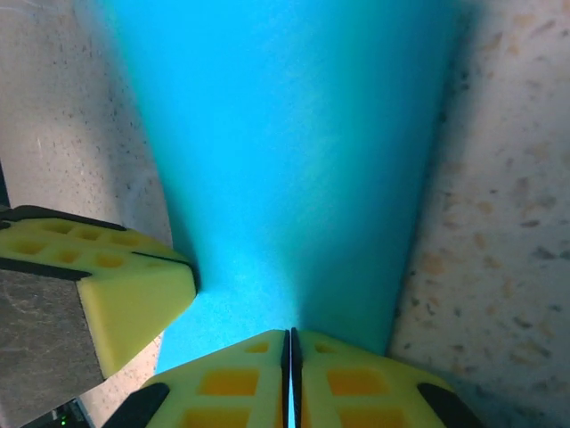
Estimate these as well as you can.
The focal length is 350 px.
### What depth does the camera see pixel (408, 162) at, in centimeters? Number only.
6.3

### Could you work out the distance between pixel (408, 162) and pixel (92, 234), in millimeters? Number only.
120

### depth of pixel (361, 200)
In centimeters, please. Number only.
7.1

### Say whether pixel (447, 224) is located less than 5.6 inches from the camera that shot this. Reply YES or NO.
YES

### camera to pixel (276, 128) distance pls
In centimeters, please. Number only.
8.5

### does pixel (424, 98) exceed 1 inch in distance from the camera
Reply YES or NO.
YES

